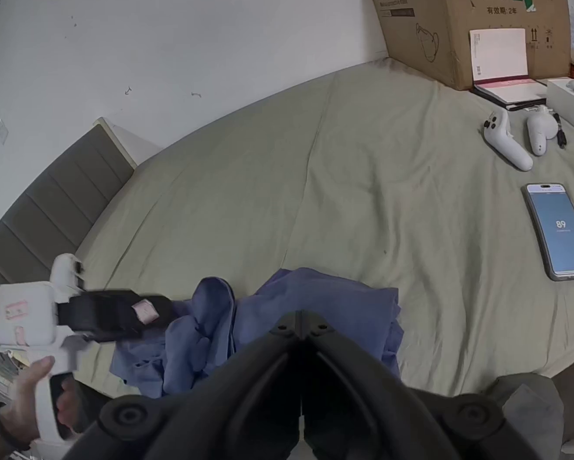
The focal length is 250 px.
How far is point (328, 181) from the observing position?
0.41 metres

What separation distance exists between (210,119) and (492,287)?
1.28 meters

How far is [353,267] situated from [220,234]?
25.2cm

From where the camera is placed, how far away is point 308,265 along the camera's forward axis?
1.029 feet

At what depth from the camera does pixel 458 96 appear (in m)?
0.44

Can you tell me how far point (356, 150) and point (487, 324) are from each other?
1.207 ft

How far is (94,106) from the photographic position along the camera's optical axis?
40.40 inches

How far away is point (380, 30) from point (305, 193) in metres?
0.99

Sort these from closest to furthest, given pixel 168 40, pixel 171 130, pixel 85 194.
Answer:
pixel 168 40 → pixel 85 194 → pixel 171 130

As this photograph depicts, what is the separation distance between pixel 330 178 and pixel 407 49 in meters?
0.71

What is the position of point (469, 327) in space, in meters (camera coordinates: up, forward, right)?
(-0.096, 0.181, 0.170)

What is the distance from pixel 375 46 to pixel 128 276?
126.8 centimetres

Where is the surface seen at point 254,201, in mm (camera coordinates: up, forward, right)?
(53, 463, -62)

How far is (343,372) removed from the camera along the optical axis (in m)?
0.07

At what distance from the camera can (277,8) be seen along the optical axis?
0.77 m

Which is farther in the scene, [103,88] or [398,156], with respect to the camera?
[103,88]

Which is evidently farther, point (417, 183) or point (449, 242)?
point (417, 183)

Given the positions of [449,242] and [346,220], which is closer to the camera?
[449,242]

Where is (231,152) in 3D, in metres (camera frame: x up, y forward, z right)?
(0.228, 0.699, -0.167)

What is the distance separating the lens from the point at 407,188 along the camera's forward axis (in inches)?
12.98

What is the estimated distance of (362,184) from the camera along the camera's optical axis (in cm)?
37.3

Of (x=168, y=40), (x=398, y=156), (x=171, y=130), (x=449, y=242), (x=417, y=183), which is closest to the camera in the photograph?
(x=449, y=242)

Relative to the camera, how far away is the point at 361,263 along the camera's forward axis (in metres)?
0.28
